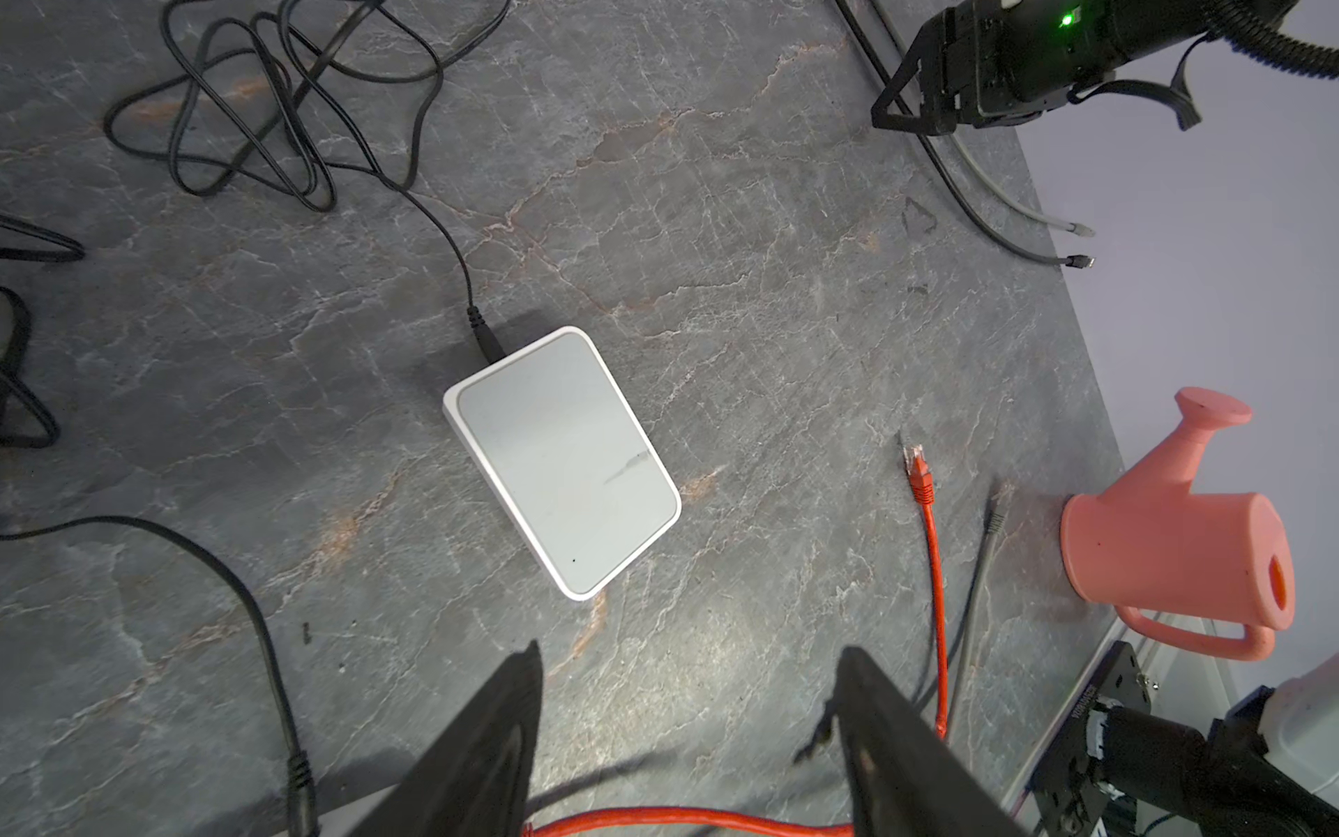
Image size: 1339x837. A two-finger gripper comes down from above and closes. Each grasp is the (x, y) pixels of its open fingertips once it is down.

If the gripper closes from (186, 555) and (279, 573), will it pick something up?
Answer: No

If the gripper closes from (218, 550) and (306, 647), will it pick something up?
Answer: No

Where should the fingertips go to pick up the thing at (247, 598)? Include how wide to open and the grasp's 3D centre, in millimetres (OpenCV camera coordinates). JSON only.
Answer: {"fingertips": [[192, 596], [273, 535]], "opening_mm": 27, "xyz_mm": [-159, 51, 168]}

